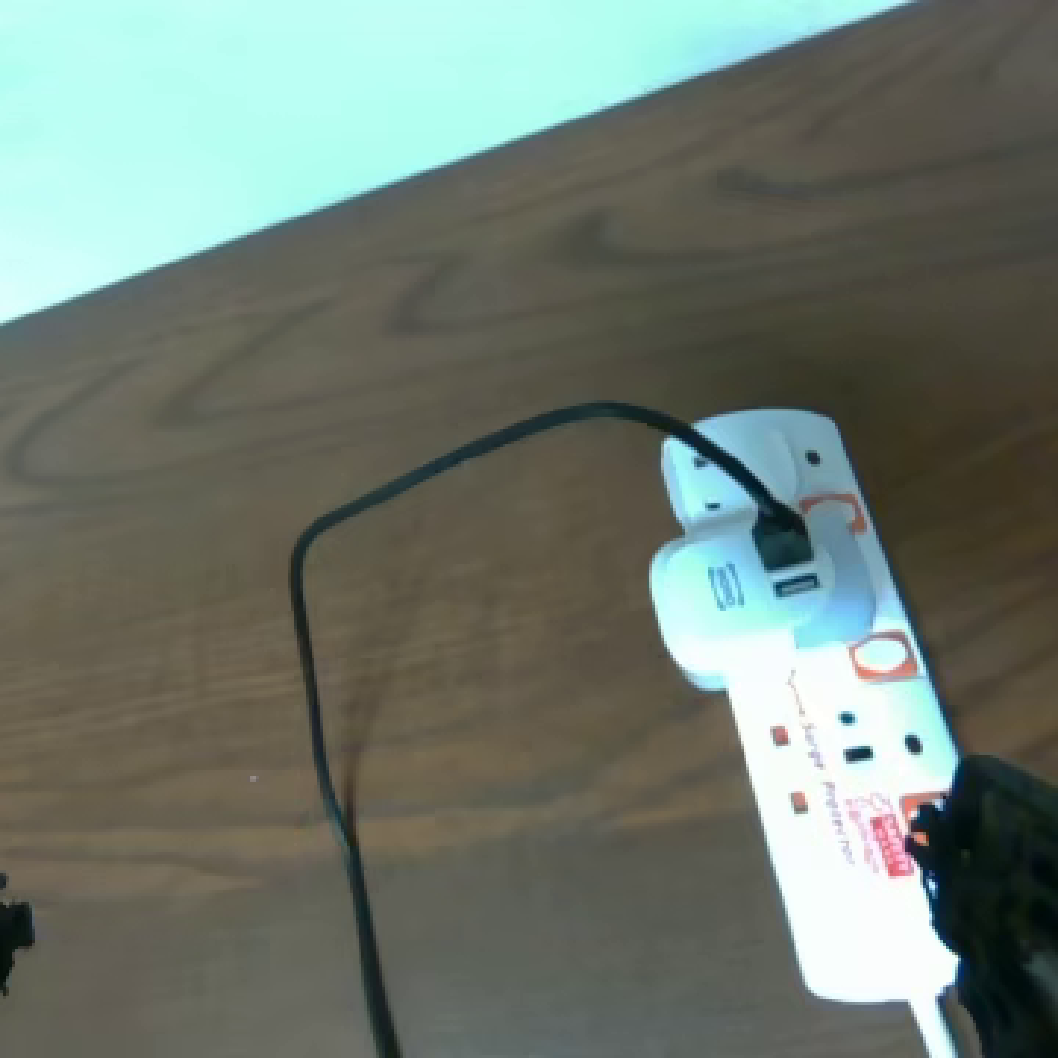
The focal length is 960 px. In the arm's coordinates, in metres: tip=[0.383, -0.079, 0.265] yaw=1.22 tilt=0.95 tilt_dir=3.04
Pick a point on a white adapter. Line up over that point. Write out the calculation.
White adapter: pixel (792, 636)
Spot straight below the gripper: (685, 977)
Offset right in the image ≈ 0.049 m
Offset up in the image ≈ 0.098 m
Image right, in the arm's axes = (cos(yaw), sin(yaw)) = (cos(1.22), sin(1.22)) = (0.344, 0.939)
Image up, in the arm's axes = (-sin(yaw), cos(yaw)) = (-0.939, 0.344)
Move = offset right × image right + offset up × image up = 0.049 × (0.344, 0.939) + 0.098 × (-0.939, 0.344) = (-0.075, 0.080) m
Goal = tip + move = (0.383, -0.079) + (-0.075, 0.080) = (0.308, 0.001) m
Length of the move = √((-0.075)² + 0.080²) = 0.110 m
Lined up before moving (within 0.02 m)? 0.110 ≥ 0.02, so no
